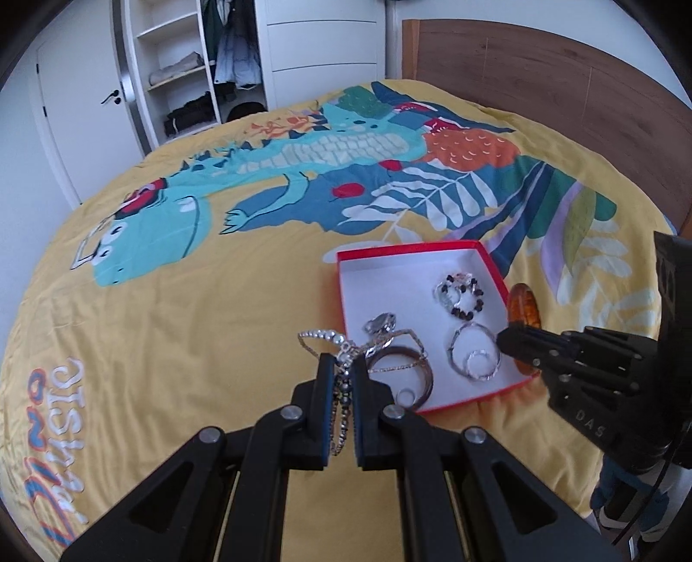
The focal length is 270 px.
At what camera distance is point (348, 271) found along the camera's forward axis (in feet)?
1.17

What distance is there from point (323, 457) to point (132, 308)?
0.43 metres

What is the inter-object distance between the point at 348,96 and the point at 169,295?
0.97 metres

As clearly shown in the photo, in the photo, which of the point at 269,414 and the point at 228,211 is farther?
the point at 228,211

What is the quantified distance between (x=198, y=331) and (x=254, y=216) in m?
0.24

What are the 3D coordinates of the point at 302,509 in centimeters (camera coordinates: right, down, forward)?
(-3.7, 20.3, 18.5)

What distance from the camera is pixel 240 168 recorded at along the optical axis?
589 millimetres

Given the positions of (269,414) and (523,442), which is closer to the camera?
(269,414)

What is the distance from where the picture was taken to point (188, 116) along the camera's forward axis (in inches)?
43.37

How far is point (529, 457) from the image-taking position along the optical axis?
0.19m

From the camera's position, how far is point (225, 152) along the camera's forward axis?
0.68 m

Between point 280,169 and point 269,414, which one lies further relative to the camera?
point 280,169

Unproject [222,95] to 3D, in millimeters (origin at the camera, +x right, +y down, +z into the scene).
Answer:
(-682, -1115, 1087)

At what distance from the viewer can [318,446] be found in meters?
0.07

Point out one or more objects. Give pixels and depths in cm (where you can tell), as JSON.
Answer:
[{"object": "yellow dinosaur bedspread", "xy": [216, 302], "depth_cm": 33.6}, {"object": "white door", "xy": [77, 113]}, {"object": "wooden headboard", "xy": [540, 81]}, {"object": "red jewelry box", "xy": [415, 249], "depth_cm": 34.2}, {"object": "dark bangle", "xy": [425, 375]}, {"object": "silver chain necklace", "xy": [328, 336]}]

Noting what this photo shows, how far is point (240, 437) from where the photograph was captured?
0.07 m

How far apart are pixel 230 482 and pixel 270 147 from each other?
781mm

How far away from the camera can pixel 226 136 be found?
797 mm
